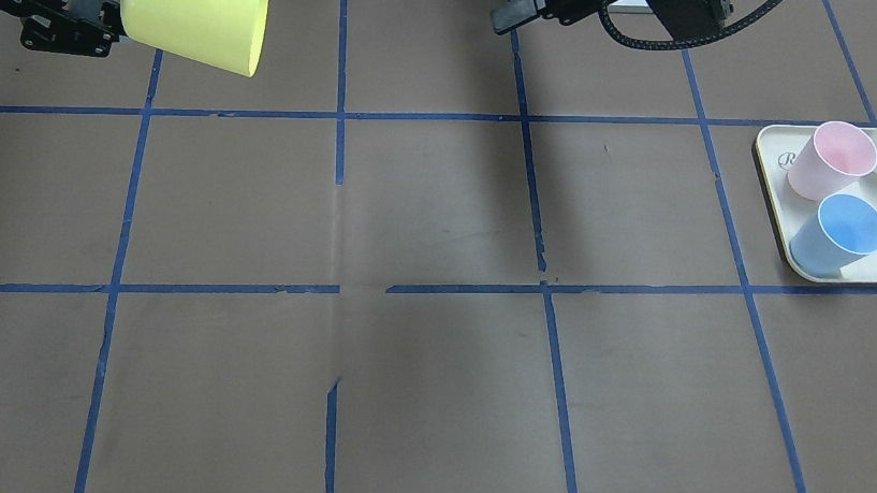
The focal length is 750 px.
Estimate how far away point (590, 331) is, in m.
0.840
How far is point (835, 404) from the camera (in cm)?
80.9
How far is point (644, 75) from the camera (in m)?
1.031
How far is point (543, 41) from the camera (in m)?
1.044
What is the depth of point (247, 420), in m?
0.775
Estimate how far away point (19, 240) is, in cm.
86.5
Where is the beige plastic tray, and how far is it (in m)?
(838, 216), 0.873 m
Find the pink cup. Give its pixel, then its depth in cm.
(835, 153), 92.2 cm
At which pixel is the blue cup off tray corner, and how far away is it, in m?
(845, 229), 0.875 m
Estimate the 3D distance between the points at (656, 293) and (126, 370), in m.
0.597
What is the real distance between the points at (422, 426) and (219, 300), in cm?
26.3
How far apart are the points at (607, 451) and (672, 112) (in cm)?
45.3
